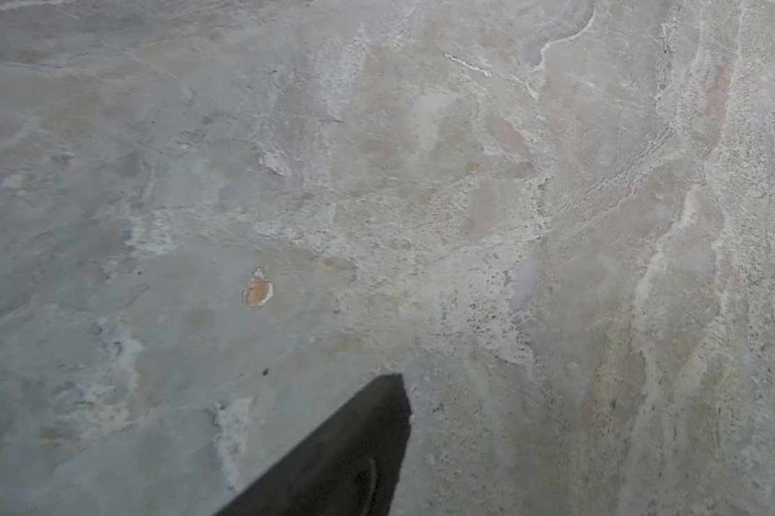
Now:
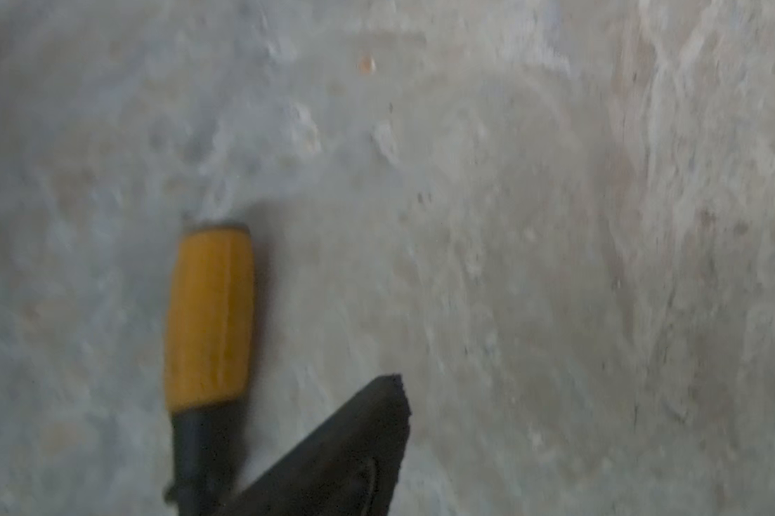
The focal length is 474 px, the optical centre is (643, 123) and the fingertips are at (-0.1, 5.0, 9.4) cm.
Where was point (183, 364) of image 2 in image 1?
out of view
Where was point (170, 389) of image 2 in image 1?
out of view
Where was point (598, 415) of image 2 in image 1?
out of view
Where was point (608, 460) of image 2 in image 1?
out of view
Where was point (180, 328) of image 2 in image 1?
out of view
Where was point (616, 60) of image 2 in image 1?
[594, 370]
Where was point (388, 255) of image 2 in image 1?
out of view
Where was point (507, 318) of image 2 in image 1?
out of view
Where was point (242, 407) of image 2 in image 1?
out of view
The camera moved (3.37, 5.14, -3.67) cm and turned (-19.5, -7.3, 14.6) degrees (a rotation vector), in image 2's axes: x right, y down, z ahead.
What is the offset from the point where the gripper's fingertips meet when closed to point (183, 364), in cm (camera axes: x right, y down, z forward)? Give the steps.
In image 1: out of view, so can't triangulate
Depth: about 16.5 cm
Right of the camera: about -16.1 cm
Down from the camera: about 7.8 cm
From the fingertips = (right, down, depth) - fingertips = (-16.1, 7.8, 16.5) - (-0.1, 5.0, 9.4) = (-16.0, 2.8, 7.1) cm
Is that point where the fingertips would close? no
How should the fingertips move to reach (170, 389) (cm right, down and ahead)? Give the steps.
In image 1: out of view, so can't triangulate
Depth: about 16.4 cm
Right of the camera: about -16.4 cm
Down from the camera: about 8.6 cm
From the fingertips = (right, down, depth) - fingertips = (-16.4, 8.6, 16.4) - (-0.1, 5.0, 9.4) = (-16.3, 3.6, 7.0) cm
Is that point where the fingertips would close? no
